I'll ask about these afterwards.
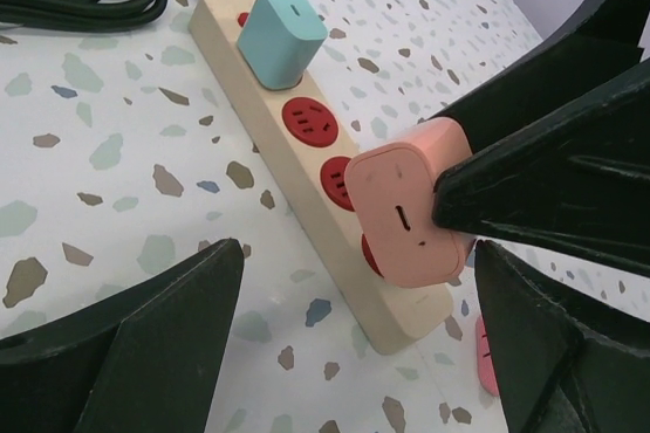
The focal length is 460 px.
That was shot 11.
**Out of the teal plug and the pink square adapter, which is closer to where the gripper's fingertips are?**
pink square adapter

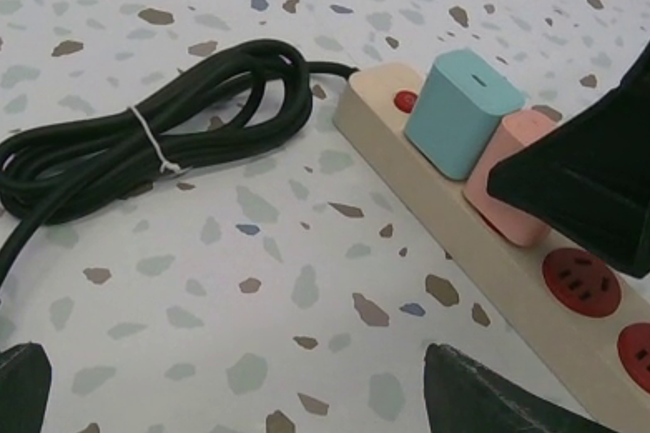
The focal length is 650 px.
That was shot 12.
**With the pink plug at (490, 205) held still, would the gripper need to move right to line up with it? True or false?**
true

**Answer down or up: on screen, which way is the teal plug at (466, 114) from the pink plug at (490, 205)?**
up

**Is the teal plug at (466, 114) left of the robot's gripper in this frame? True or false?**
false

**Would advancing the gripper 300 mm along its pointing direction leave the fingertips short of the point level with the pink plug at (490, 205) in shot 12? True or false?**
false

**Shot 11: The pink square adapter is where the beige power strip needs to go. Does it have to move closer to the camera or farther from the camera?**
closer

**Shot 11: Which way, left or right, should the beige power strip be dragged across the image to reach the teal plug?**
left

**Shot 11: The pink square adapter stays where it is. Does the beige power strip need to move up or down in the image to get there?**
up

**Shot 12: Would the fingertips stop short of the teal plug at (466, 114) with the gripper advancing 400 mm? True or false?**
false

